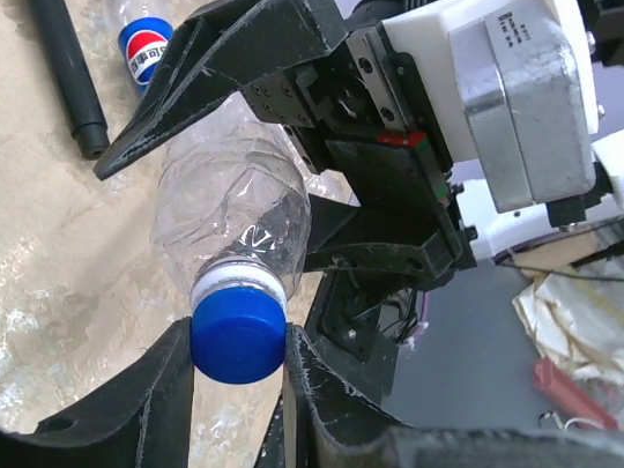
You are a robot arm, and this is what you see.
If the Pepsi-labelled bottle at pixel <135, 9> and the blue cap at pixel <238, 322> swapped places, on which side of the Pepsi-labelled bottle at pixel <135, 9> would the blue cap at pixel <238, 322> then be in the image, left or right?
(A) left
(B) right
(A)
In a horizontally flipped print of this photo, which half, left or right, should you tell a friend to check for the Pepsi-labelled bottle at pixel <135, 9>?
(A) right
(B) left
(A)
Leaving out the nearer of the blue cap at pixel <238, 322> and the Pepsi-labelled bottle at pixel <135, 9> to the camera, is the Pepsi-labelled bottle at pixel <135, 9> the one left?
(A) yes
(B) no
(A)
